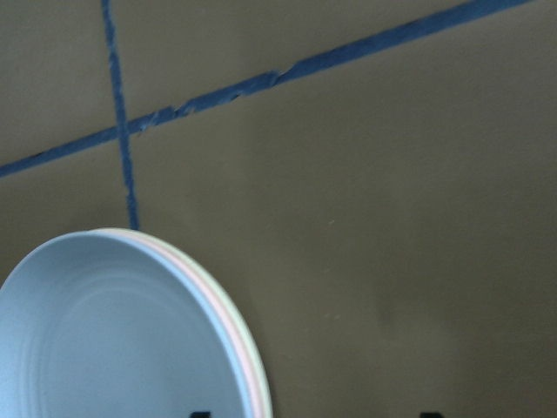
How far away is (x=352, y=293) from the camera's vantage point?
0.747 feet

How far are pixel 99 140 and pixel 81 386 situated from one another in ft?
0.603

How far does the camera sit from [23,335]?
310 millimetres

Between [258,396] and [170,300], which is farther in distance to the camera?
[170,300]

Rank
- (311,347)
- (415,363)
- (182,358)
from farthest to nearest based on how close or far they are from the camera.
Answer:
1. (182,358)
2. (311,347)
3. (415,363)

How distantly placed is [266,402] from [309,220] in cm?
10.5

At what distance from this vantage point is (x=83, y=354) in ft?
0.972

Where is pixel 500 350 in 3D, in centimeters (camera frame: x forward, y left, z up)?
(19.8, -10.9, -7.0)

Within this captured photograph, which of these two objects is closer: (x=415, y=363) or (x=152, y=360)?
(x=415, y=363)

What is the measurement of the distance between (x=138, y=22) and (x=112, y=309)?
0.208 metres

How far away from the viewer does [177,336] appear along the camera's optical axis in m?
0.260

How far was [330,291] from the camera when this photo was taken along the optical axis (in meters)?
0.233

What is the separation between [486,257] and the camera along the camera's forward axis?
0.660ft

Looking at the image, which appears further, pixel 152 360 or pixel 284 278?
pixel 152 360

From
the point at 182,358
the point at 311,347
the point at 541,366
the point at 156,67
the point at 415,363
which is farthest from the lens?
the point at 156,67

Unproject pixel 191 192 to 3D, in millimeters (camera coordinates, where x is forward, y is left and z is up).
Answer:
(272, 60, 11)

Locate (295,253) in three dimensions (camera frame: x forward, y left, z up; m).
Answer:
(0.241, -0.010, -0.028)

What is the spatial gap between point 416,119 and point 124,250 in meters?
0.195

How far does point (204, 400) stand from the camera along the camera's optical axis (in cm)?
25.0

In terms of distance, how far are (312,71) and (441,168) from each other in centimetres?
9.3

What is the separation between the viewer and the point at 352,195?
0.228 meters

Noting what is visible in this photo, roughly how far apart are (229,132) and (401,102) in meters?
0.108

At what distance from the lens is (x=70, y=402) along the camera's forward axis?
301mm
